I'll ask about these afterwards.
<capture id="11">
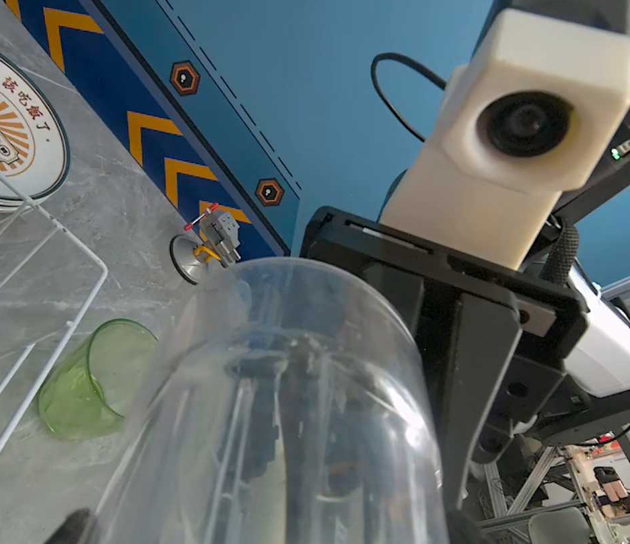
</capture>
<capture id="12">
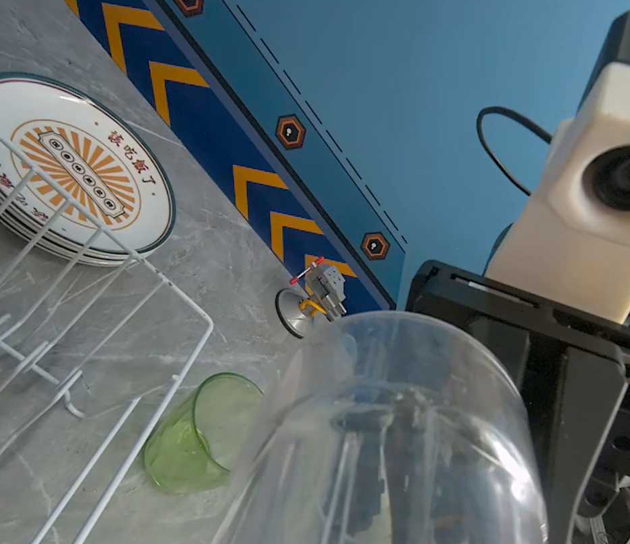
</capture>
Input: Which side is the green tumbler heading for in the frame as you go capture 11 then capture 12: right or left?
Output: Right.
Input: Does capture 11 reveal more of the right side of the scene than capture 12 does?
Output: Yes.
